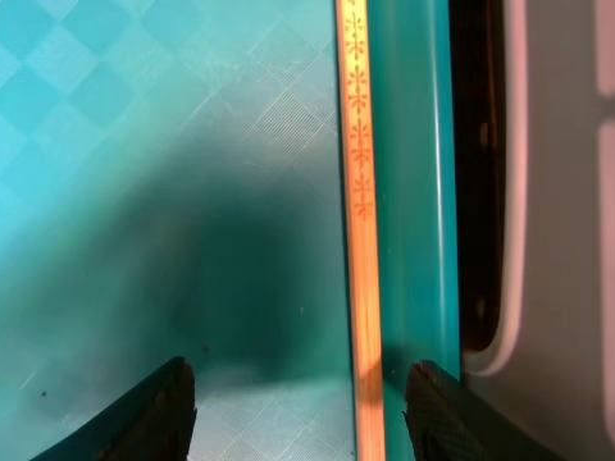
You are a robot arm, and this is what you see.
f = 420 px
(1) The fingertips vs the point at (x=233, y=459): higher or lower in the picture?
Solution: Higher.
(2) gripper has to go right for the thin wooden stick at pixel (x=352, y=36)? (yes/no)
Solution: Yes.
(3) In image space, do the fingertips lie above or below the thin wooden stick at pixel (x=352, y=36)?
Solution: Below.
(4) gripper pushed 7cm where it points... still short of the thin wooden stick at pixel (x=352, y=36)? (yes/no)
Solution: No.
